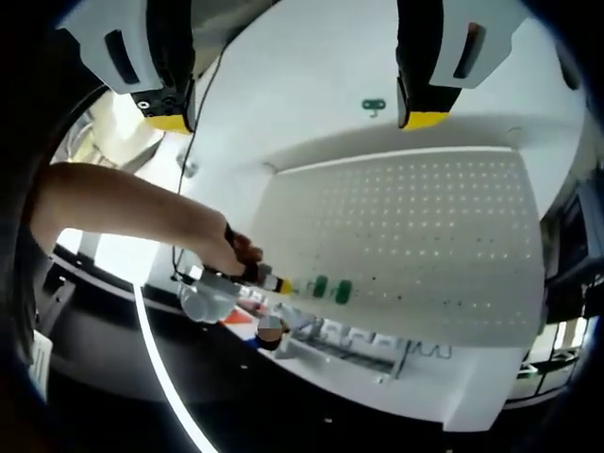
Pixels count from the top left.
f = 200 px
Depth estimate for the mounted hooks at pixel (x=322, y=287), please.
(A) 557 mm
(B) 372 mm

(B)

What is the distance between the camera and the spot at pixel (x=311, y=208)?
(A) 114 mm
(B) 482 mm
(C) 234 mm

(B)

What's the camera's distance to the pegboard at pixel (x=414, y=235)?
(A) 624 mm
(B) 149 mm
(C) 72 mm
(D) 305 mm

(D)

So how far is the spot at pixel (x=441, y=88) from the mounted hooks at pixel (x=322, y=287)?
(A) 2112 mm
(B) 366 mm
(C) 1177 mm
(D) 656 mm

(B)

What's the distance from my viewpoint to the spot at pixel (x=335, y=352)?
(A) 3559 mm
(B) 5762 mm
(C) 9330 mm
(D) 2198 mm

(D)

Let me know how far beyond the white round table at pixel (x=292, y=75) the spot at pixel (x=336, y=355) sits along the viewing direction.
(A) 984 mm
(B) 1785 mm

(B)

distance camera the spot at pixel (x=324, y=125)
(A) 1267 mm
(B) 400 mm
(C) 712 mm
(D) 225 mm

(B)

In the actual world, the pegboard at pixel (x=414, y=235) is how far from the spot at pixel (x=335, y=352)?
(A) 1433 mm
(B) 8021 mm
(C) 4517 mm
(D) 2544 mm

(D)

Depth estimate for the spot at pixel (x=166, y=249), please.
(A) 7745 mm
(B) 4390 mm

(B)

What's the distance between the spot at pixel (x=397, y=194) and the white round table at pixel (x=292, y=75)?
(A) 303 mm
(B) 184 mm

(A)

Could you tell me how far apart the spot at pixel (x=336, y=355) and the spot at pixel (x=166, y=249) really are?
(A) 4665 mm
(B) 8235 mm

(A)

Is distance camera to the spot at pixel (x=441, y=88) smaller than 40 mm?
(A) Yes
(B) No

(B)

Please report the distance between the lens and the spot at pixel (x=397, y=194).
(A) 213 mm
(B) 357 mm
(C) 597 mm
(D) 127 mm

(B)

